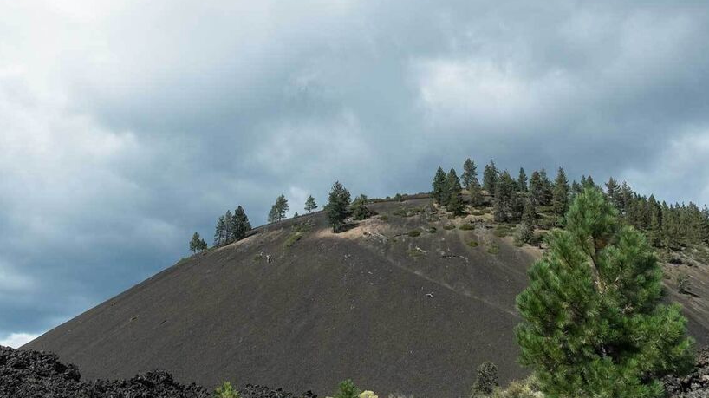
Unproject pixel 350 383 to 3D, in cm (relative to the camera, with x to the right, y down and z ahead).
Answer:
(-23, 878, 2816)

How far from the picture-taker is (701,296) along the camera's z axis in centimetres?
6761

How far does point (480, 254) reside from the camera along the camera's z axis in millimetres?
68178

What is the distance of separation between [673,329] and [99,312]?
7390cm

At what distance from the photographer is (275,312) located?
58580 mm

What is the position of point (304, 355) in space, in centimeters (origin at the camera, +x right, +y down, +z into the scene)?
(-423, 1321, 4952)

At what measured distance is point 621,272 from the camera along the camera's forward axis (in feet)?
40.1

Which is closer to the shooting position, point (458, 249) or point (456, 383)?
point (456, 383)

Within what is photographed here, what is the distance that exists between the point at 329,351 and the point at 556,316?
1554 inches

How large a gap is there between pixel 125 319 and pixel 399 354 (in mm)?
33922

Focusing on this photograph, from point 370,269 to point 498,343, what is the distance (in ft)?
68.1

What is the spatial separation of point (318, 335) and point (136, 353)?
17082mm

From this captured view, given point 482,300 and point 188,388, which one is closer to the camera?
point 188,388

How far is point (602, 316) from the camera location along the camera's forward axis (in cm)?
1190

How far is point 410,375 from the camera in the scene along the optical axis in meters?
45.1

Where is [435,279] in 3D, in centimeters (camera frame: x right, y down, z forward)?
(838, 853, 6296)

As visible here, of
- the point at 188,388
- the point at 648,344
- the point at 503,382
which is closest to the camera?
the point at 648,344

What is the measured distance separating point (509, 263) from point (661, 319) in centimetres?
5532

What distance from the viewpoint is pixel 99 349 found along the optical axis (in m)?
57.0

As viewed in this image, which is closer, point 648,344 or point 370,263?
point 648,344

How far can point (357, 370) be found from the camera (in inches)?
1831

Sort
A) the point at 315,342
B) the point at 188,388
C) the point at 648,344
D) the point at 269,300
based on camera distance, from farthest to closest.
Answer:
the point at 269,300, the point at 315,342, the point at 188,388, the point at 648,344

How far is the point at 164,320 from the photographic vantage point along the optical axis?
61524mm
